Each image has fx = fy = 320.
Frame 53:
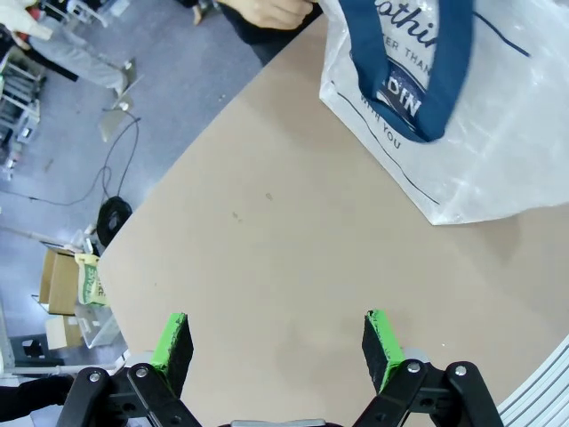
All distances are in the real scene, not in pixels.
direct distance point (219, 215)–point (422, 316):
1.0 ft
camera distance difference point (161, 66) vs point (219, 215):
5.4 ft
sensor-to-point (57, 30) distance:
4.9 ft
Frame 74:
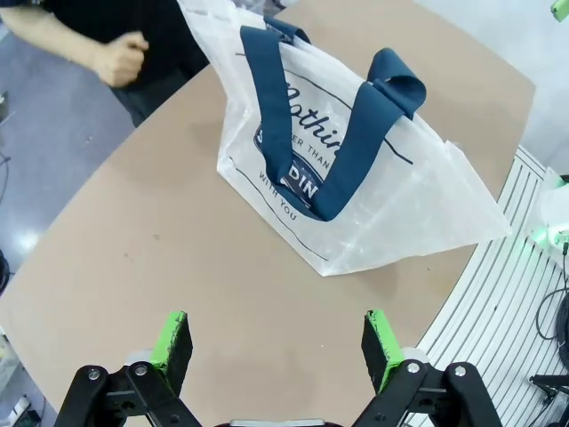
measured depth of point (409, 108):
0.7 ft
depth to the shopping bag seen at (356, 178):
0.9 ft
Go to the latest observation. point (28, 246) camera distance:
4.5 ft
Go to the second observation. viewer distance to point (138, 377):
0.3 ft
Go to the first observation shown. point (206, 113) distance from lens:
5.8 ft
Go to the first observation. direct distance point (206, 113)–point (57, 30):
4.2 ft
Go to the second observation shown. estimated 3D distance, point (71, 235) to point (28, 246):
4.5 ft
